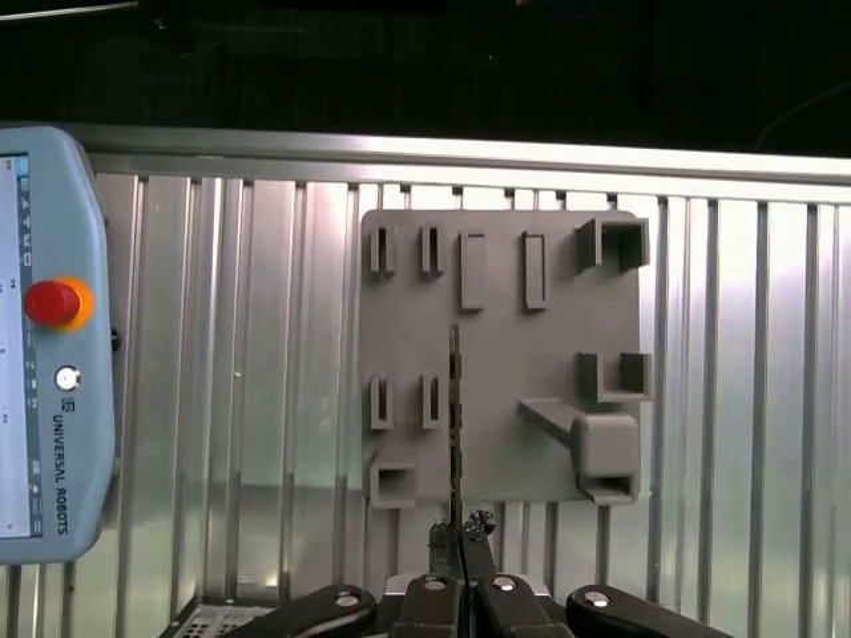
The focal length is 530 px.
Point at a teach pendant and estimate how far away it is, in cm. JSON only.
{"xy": [47, 400], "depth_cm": 34.8}
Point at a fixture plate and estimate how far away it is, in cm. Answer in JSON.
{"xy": [532, 366], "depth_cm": 39.2}
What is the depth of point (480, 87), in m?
1.190
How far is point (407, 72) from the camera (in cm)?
118.1
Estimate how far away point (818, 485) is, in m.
0.405
